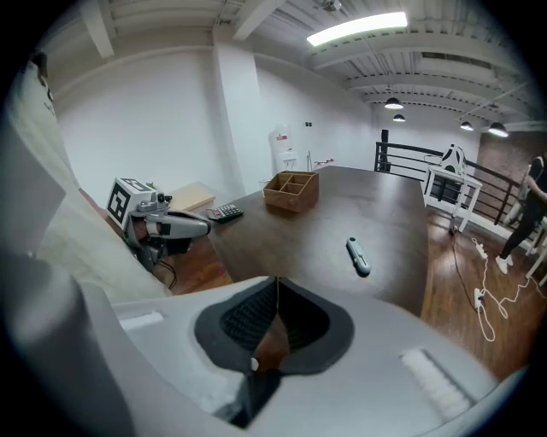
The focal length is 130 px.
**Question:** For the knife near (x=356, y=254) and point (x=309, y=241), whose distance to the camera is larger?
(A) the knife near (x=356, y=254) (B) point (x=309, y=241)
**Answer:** (B) point (x=309, y=241)

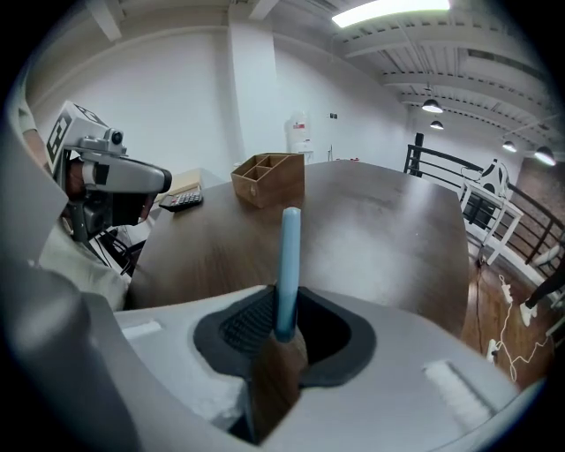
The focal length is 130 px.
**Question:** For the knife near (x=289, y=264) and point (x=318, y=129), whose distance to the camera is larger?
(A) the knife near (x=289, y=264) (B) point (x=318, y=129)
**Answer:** (B) point (x=318, y=129)

